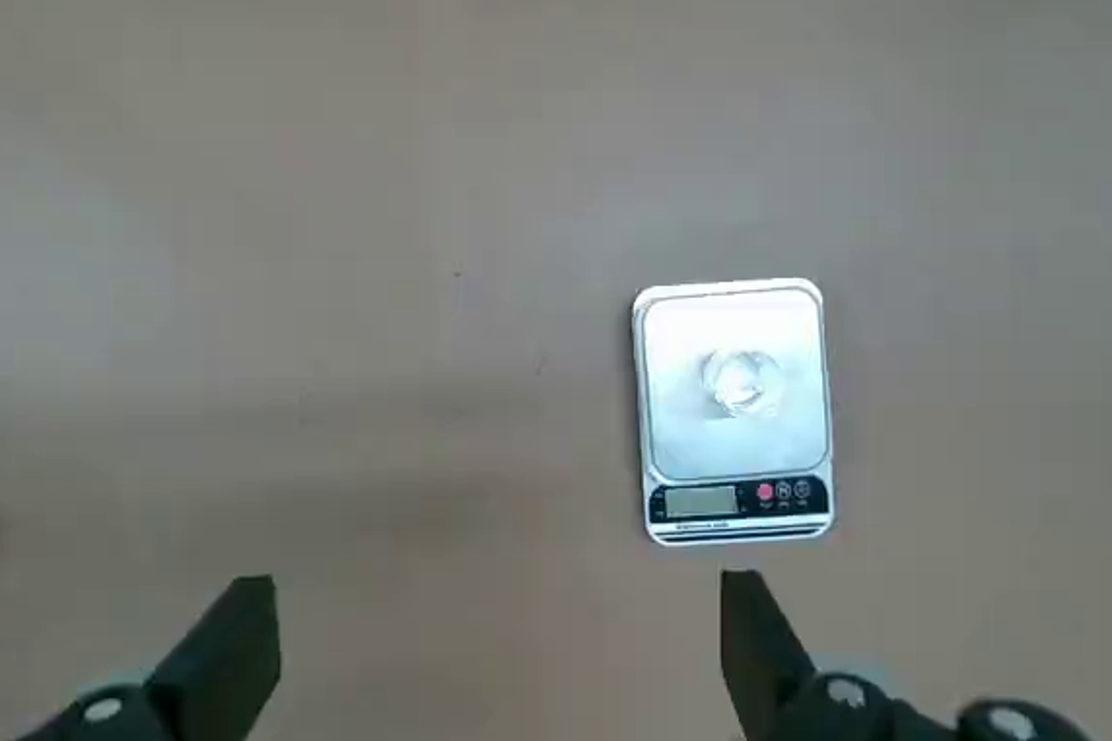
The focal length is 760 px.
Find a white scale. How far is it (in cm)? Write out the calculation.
Pixel: (735, 450)
Edges: (726, 284), (741, 540)
Span in pixels = sqrt((741 - 726)^2 + (540 - 284)^2) = 256 px
Actual span ≈ 20.1 cm
Depth = focal length * actual span / span in pixels = 760 * 20.1 / 256 = 59.7 cm
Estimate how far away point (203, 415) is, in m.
0.61
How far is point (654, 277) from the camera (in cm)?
60.3
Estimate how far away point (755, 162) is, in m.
0.60
